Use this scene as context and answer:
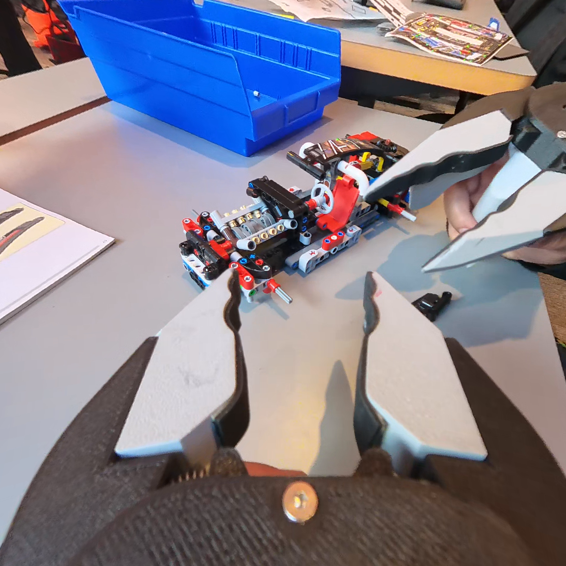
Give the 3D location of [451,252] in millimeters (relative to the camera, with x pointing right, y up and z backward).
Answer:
(92, 16, -153)

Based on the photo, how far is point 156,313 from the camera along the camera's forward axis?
21.3cm

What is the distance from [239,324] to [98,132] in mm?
404

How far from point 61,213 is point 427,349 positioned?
326mm

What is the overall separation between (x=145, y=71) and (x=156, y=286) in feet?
1.003

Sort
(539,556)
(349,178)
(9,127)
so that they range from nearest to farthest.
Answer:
(539,556) < (349,178) < (9,127)

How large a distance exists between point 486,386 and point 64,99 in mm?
603

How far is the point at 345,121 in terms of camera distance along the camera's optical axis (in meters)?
0.470

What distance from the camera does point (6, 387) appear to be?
176 mm

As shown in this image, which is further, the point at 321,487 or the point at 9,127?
the point at 9,127

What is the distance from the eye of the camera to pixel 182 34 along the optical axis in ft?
1.698

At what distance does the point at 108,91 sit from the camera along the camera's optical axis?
45.7 cm

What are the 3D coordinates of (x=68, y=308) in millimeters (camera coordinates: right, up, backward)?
(-149, -19, -215)

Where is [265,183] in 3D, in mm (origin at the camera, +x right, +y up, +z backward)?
(-13, 79, -238)

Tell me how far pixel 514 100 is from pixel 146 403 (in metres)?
0.257

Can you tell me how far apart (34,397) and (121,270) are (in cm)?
10.2

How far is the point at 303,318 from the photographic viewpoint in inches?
8.47

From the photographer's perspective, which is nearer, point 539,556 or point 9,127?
point 539,556

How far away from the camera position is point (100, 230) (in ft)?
0.890

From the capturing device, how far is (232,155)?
37.7cm

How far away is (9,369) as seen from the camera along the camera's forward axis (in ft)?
0.602

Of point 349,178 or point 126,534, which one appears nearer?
point 126,534

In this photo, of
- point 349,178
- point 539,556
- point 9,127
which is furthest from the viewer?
point 9,127
